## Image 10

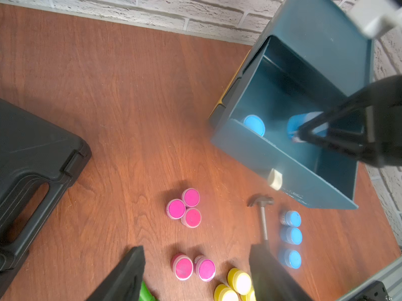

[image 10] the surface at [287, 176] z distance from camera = 0.212 m
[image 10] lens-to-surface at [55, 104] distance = 0.315 m
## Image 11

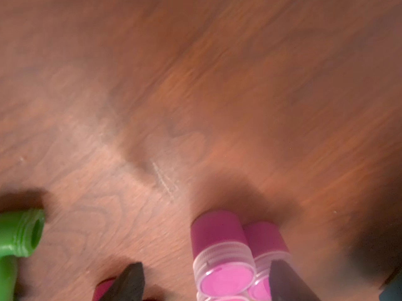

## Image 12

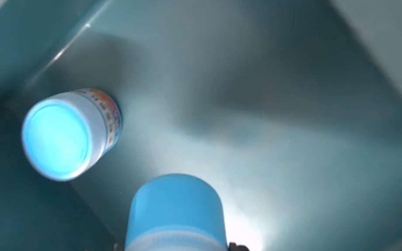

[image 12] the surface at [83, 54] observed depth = 0.161 m
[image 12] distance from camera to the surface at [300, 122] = 0.160 m
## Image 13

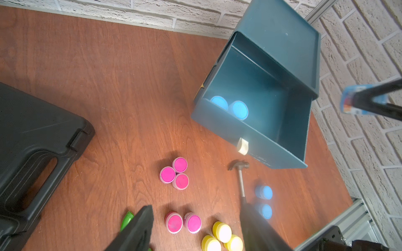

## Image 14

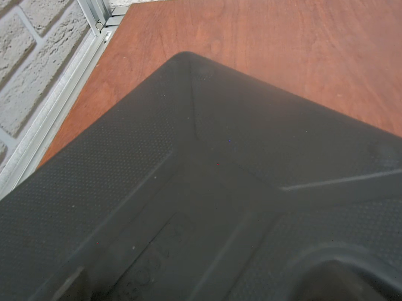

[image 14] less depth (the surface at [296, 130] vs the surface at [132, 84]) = the surface at [296, 130]
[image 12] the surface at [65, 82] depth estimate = 0.166 m
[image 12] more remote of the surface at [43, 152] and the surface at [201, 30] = the surface at [201, 30]
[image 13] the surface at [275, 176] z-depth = 0.443 m
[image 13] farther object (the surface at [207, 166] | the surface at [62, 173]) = the surface at [207, 166]
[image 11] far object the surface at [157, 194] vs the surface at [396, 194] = the surface at [396, 194]
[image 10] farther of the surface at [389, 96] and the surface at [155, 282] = the surface at [155, 282]
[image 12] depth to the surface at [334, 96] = 0.155 m
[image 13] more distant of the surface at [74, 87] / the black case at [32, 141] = the surface at [74, 87]
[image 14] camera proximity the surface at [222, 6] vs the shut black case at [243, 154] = the shut black case at [243, 154]
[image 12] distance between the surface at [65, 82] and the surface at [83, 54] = 0.019 m
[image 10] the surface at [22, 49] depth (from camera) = 0.326 m
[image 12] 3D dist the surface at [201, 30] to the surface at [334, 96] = 0.075 m
